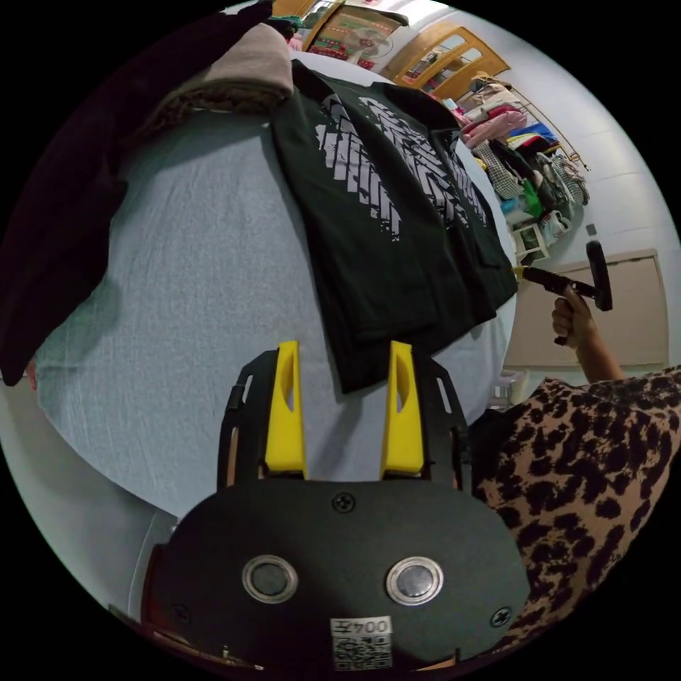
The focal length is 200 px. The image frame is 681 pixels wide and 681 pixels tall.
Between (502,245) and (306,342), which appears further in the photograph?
(502,245)

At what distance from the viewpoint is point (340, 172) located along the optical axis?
0.190 m

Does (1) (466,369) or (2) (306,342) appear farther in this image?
(1) (466,369)

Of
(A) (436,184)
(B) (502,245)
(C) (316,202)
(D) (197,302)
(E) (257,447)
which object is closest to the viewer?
(E) (257,447)

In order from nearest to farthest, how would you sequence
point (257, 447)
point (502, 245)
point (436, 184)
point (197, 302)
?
point (257, 447) < point (197, 302) < point (436, 184) < point (502, 245)

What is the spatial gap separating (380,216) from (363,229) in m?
0.037

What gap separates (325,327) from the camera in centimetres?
18.1

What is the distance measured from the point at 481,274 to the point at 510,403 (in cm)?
142.2

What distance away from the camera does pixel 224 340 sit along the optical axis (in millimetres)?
144

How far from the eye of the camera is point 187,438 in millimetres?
126

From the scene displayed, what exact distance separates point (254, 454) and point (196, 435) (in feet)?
0.383

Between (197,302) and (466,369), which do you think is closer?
(197,302)

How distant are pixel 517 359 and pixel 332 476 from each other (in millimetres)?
2432

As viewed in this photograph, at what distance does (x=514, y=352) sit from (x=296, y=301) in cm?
246.7

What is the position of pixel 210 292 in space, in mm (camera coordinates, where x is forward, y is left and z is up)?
(140, 108, 44)

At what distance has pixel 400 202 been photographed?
0.228 meters

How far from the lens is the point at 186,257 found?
130 millimetres

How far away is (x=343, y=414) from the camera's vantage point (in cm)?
18.6

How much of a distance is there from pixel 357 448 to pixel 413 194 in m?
0.331

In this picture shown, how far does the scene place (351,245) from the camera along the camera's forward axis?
194 millimetres

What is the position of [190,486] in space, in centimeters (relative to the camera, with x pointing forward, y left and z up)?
(12.0, 13.6, -12.6)

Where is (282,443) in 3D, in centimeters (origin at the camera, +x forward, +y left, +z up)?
(6.7, 2.2, -3.6)

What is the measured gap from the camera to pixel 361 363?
0.629 feet
